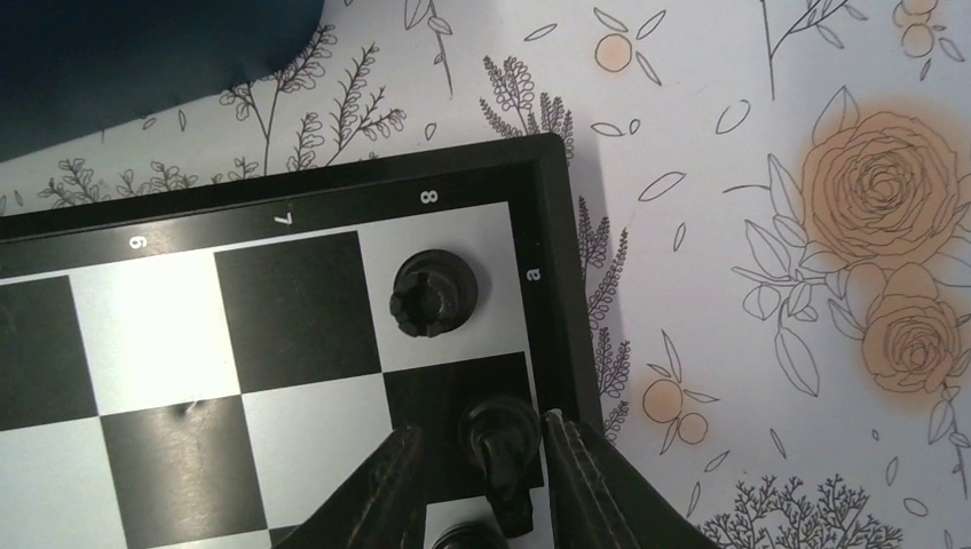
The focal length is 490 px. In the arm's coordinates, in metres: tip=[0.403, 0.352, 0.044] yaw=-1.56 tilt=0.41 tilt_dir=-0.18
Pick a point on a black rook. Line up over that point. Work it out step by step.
Black rook: at (434, 295)
Where the gripper would land: (497, 453)
Error right in the image ≈ -0.012 m
Error up in the image ≈ 0.030 m
Image right, in the arm's axes = (cos(yaw), sin(yaw)) = (cos(-1.56), sin(-1.56)) = (0.011, -1.000)
Image up, in the arm's axes = (-sin(yaw), cos(yaw)) = (1.000, 0.011)
Move = error right × image right + error up × image up = -0.012 × (0.011, -1.000) + 0.030 × (1.000, 0.011) = (0.030, 0.012) m
Target = tip + move = (0.403, 0.352) + (0.030, 0.012) = (0.433, 0.364) m
Distance to move = √(0.030² + 0.012²) = 0.032 m
Lined up before the move (within 0.02 m)? 0.032 ≥ 0.02, so no
